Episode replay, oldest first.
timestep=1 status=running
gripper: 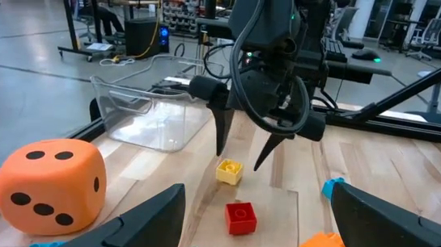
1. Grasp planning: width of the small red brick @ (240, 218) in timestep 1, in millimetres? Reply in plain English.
To fit around the small red brick @ (240, 218) in timestep 1, the fingers should spread 35 mm.
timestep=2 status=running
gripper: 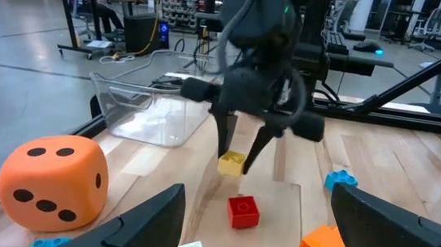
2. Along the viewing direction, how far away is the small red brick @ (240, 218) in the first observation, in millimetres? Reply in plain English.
The small red brick @ (240, 218) in the first observation sits 304 mm from the camera.
